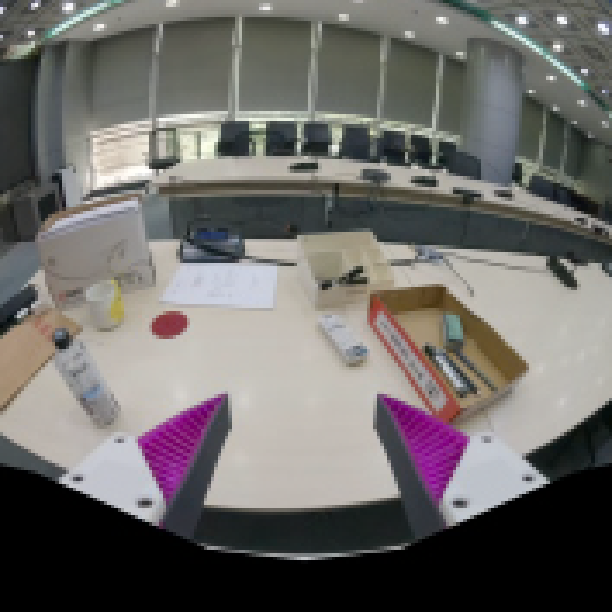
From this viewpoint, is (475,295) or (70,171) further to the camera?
(70,171)

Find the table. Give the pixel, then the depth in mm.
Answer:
(299,420), 480 mm

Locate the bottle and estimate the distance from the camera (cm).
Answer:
[81,378], 34.1 cm

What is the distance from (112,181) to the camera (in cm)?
407.9

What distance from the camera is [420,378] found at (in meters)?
0.529

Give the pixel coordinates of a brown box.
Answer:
[22,350]

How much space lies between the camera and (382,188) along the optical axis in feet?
6.192

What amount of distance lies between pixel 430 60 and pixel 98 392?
6.833 metres

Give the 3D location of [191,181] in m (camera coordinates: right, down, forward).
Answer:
(-0.756, -0.809, 1.770)

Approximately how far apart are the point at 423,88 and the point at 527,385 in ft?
20.448

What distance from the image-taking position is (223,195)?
186.6cm

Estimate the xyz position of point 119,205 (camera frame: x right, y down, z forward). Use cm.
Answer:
(-52.7, -27.2, 69.6)

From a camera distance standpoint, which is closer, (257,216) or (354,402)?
(354,402)

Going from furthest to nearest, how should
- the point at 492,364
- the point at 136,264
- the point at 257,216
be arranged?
1. the point at 257,216
2. the point at 136,264
3. the point at 492,364

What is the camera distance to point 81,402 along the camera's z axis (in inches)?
14.24

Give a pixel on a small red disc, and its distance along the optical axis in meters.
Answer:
[171,323], 0.647 meters

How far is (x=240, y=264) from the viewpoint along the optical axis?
87.5cm

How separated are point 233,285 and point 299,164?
5.165ft

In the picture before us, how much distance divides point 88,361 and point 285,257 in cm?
67.0

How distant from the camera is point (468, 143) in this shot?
3.565 metres

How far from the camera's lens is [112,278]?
2.204 ft
